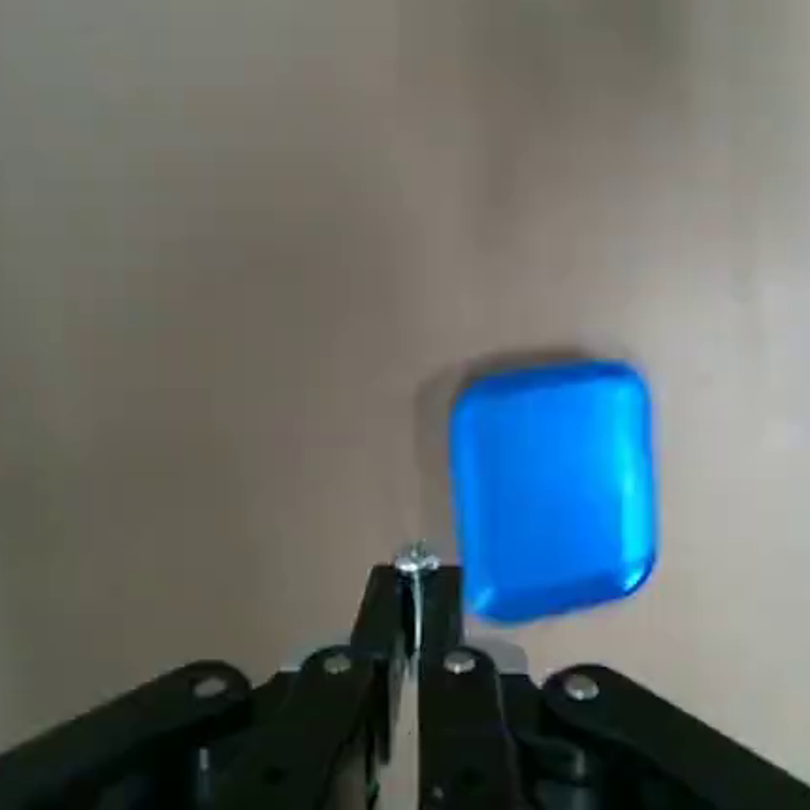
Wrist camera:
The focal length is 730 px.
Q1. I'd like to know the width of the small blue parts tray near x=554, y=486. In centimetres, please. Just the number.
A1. 8.8

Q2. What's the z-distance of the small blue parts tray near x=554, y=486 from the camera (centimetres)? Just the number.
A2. 28.8

